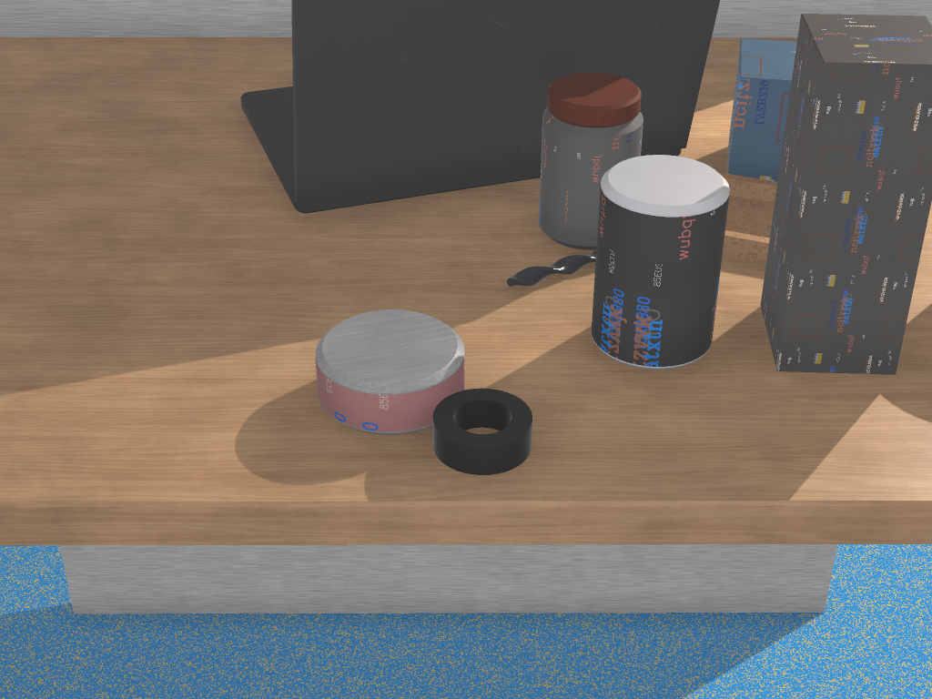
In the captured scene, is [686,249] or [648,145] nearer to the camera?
[686,249]

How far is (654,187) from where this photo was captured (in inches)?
31.18

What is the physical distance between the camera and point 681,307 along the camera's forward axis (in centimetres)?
80.6

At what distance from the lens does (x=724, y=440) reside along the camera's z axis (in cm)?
77.5

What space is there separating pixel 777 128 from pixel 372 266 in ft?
1.02

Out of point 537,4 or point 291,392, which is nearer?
point 291,392

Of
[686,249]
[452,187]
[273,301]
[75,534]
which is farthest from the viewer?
[452,187]

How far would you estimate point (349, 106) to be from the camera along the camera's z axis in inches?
37.22

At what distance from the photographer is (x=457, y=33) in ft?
3.06

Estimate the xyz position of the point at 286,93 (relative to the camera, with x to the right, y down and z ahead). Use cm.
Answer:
(-14.9, -21.3, 115.4)

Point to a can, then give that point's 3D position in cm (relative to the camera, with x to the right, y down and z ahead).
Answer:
(658,260), at (10.9, -5.0, 78.8)

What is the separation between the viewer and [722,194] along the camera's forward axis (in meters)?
0.79

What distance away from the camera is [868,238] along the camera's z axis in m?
0.78

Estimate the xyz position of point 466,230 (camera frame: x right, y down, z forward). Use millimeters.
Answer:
(0, -84, 979)

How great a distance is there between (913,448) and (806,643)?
964mm

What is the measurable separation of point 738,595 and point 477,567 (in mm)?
323

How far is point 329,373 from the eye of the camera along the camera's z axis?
2.528 feet

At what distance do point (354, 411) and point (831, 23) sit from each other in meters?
0.34
